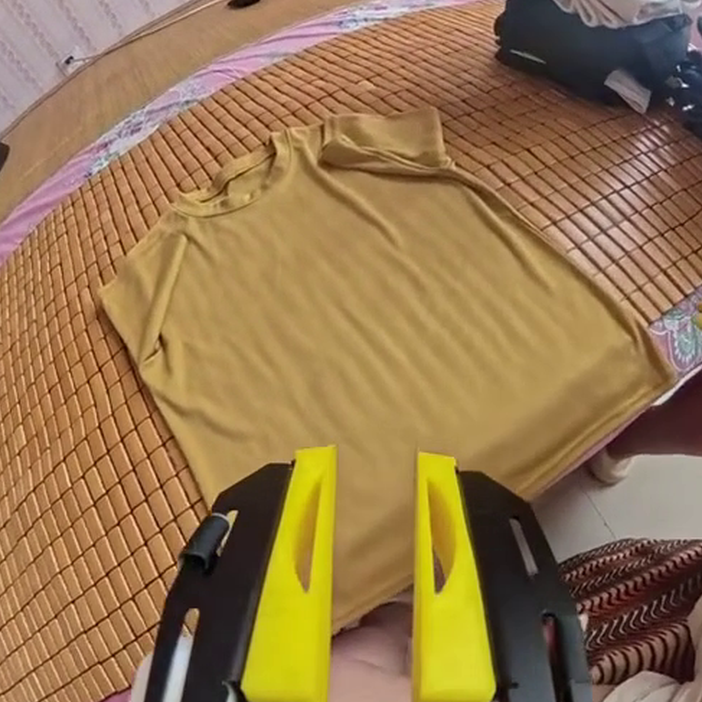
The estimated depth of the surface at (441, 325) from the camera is 0.450 m.
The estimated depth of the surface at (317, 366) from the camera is 0.457 m.
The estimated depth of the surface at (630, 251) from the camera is 0.453 m.
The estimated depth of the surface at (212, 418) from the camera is 0.457 m.
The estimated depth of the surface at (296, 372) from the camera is 0.459 m.
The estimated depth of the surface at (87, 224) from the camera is 0.708 m.
